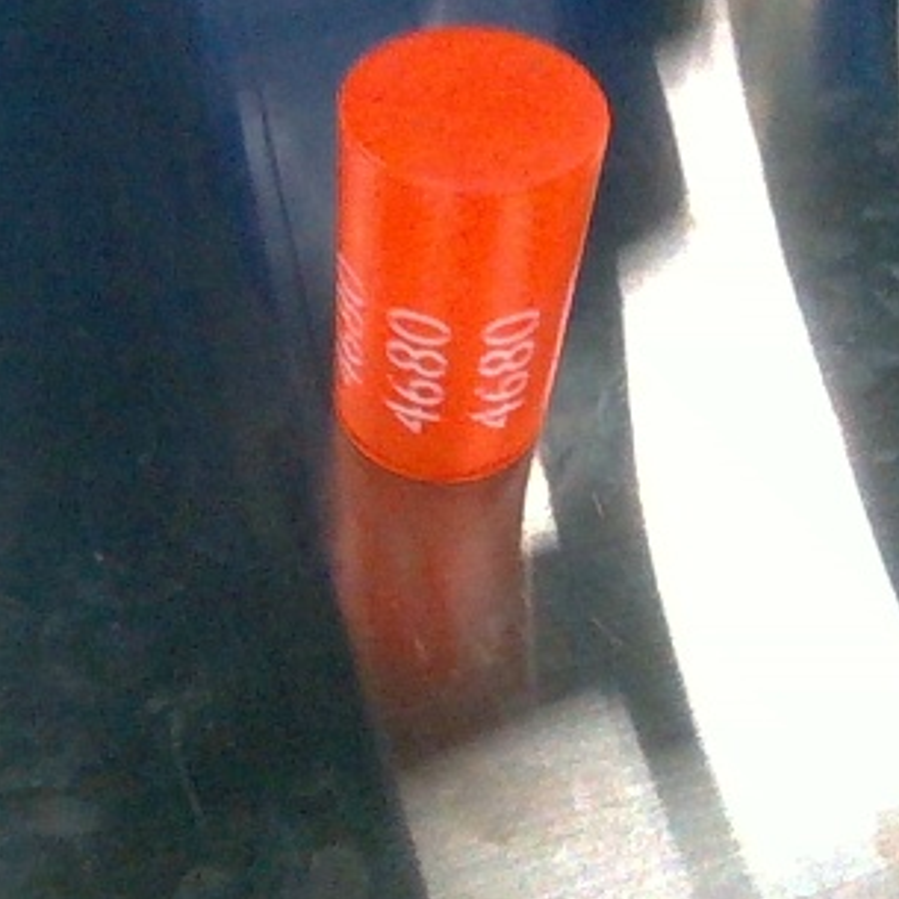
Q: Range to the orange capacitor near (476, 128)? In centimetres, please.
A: Approx. 21.1 cm
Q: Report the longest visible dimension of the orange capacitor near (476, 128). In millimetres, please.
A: Approx. 94 mm
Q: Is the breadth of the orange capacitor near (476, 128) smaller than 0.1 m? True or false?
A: True
